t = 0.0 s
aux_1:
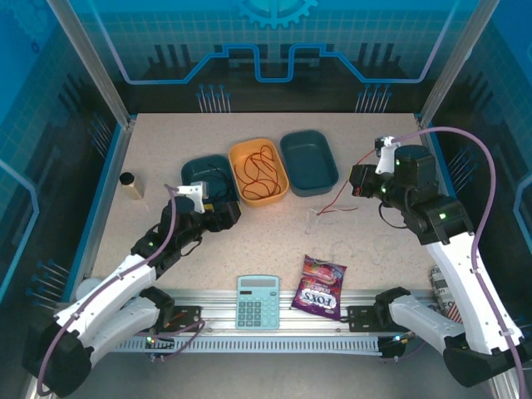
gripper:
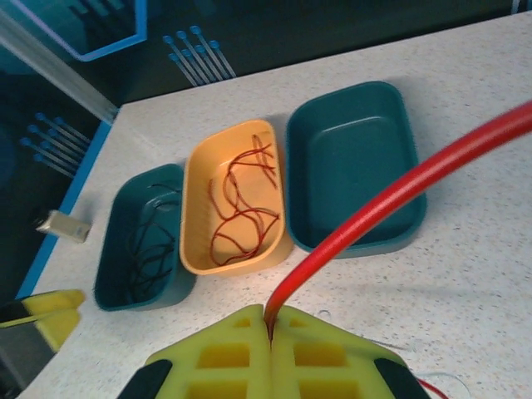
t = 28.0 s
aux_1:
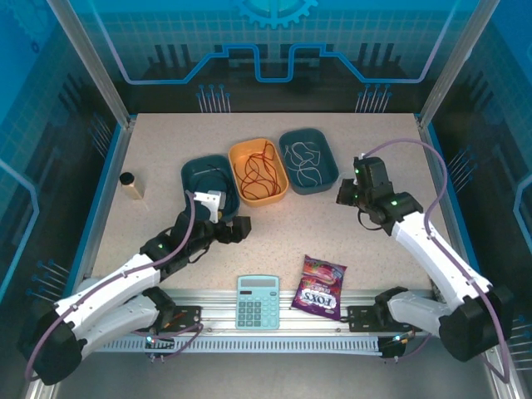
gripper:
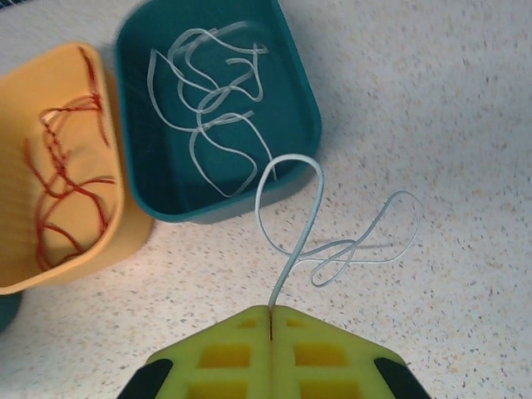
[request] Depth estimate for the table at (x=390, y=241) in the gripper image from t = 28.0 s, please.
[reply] 26.4 cm.
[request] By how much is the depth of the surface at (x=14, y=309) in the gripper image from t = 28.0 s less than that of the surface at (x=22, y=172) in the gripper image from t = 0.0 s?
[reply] 40.8 cm.
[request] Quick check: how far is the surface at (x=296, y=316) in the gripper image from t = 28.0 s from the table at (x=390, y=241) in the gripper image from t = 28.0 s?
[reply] 20.5 cm.
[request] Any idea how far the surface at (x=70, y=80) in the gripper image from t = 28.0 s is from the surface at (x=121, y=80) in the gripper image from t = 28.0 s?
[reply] 12.0 cm.
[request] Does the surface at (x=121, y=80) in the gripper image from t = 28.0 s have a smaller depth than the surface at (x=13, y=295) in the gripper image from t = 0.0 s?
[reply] Yes.
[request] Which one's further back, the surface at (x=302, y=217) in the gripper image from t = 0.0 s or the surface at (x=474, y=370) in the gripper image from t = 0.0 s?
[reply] The surface at (x=302, y=217) in the gripper image from t = 0.0 s.
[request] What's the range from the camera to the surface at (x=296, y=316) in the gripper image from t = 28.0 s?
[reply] 8.2 cm.
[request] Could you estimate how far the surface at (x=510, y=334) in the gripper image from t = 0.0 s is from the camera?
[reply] 31.6 cm.
